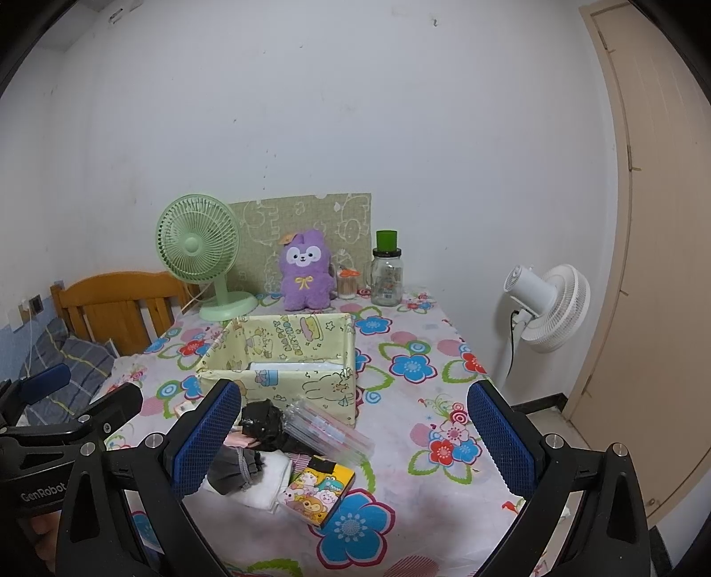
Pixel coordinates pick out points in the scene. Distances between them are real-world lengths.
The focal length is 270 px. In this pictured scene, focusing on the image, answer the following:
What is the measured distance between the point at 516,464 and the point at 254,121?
860mm

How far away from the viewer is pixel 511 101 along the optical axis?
0.591 m

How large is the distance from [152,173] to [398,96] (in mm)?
798

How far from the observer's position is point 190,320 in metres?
0.653

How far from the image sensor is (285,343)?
0.436 m

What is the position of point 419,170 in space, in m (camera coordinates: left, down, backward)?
(-0.187, -0.380, -0.695)

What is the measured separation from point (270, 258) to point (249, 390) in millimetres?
554

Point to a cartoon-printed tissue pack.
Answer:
(318, 493)

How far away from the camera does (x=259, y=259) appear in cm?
77.9

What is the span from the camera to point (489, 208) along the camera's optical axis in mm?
737

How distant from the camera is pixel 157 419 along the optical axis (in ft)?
1.039

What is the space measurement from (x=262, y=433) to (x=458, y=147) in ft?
2.724

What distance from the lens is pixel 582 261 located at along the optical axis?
0.802 metres

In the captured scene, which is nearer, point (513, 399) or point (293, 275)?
point (293, 275)

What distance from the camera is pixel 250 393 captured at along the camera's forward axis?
296mm

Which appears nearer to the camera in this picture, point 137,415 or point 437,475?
point 437,475

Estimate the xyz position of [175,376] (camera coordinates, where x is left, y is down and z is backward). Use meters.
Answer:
(0.334, 0.136, -0.424)

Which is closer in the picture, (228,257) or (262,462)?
(262,462)

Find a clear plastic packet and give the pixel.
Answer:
[329,433]
